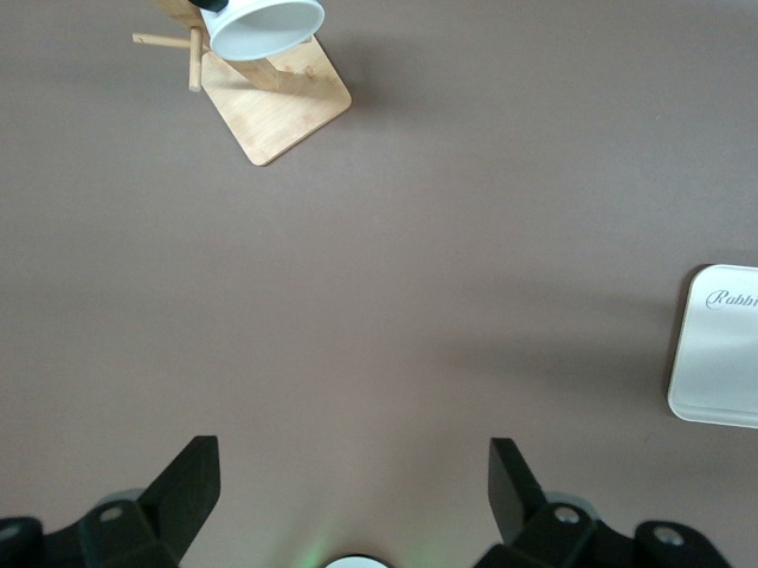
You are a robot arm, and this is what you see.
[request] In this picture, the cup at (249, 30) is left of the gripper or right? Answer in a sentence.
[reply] To line up with the cup at (249, 30), the gripper must shift left.
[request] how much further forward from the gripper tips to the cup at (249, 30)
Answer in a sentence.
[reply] Counting only the direction the gripper points, the cup at (249, 30) is ahead of the jaw tips by 23.6 centimetres.
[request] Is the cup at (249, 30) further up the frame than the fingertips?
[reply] Yes.
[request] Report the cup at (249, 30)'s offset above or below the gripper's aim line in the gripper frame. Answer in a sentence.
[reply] The TCP, moving up or down in the gripper frame to center on the cup at (249, 30), needs to go 25.7 centimetres up.
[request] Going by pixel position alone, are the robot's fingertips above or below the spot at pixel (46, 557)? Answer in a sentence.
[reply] In the image, the robot's fingertips are above the spot at pixel (46, 557).
